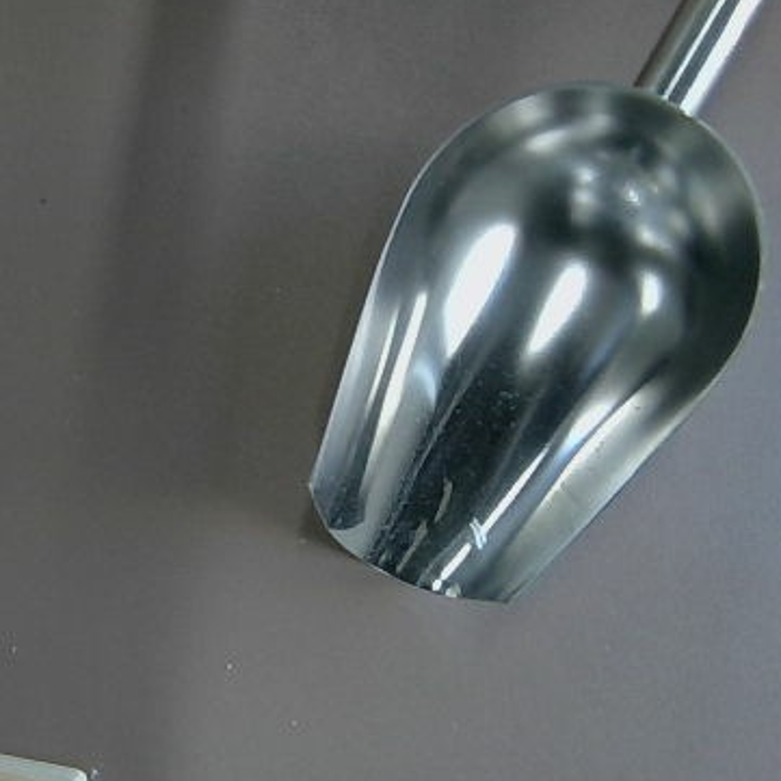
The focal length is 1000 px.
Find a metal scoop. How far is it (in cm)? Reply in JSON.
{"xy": [561, 297], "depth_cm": 28.0}
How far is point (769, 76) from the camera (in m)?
0.30
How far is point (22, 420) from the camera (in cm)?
31.2
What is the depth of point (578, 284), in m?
0.28
